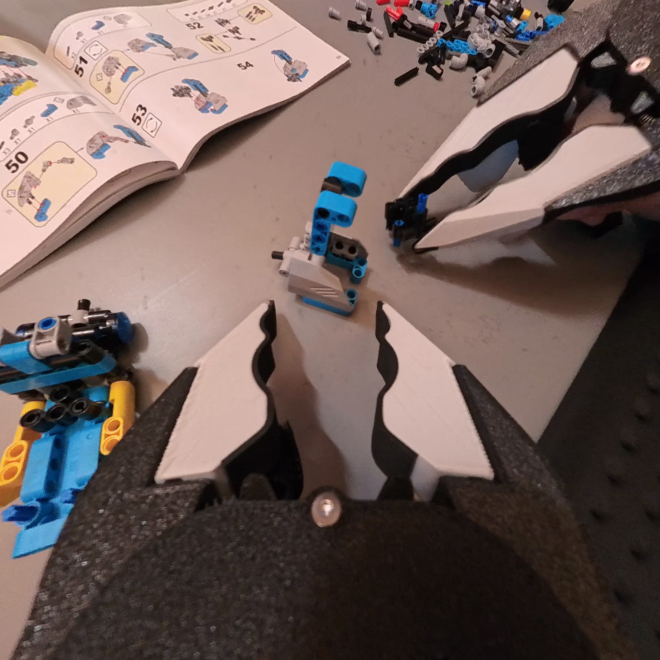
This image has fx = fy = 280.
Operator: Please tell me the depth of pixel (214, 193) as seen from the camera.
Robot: Around 7.1 inches.
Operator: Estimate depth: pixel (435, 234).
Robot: Around 6.3 inches.
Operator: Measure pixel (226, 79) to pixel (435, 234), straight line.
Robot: Around 7.5 inches.
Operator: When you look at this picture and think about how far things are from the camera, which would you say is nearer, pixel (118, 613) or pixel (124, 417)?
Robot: Pixel (118, 613).
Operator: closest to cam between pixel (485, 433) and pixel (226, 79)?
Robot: Pixel (485, 433).
